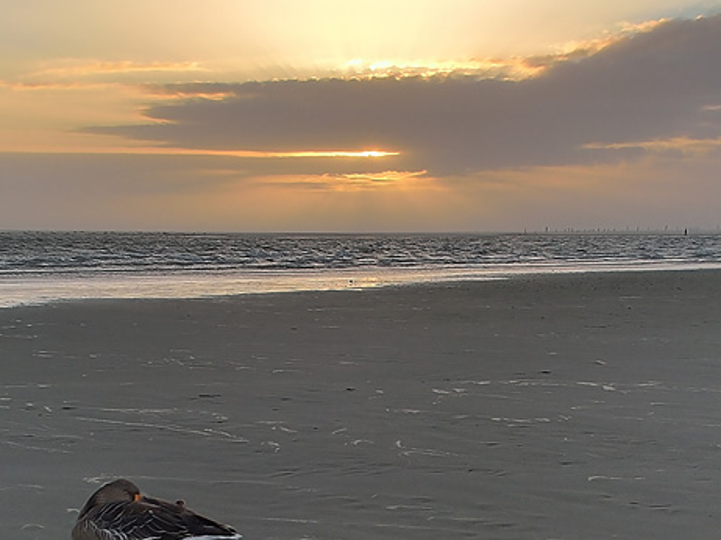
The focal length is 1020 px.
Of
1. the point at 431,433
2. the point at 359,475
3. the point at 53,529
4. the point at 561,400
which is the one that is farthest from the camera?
the point at 561,400

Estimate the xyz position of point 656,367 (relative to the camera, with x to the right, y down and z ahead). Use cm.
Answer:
(376, 127, 1344)

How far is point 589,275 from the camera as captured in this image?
38.0 m

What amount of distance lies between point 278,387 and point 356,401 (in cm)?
116

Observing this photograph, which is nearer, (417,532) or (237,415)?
(417,532)

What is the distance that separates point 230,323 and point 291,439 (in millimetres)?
10032

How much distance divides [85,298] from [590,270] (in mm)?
23849

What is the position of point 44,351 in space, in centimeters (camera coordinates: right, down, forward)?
(-447, 116, 1409)

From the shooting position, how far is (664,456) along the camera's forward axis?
27.2 feet

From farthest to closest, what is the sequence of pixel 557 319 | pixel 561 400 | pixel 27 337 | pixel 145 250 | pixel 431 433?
1. pixel 145 250
2. pixel 557 319
3. pixel 27 337
4. pixel 561 400
5. pixel 431 433

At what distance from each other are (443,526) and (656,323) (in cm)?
1406

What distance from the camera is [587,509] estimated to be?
672 centimetres

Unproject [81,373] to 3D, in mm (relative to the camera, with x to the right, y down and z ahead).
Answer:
(-3414, 1271, 12223)

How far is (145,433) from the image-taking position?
8956mm

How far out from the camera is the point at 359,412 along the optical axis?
1003cm

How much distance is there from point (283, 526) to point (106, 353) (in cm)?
843

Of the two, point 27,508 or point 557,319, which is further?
point 557,319

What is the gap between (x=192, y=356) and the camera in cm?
1396

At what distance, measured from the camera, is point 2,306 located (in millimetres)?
21388

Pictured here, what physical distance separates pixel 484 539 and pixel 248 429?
3.53 m

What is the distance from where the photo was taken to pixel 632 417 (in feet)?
32.7

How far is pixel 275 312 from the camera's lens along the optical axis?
68.6 feet
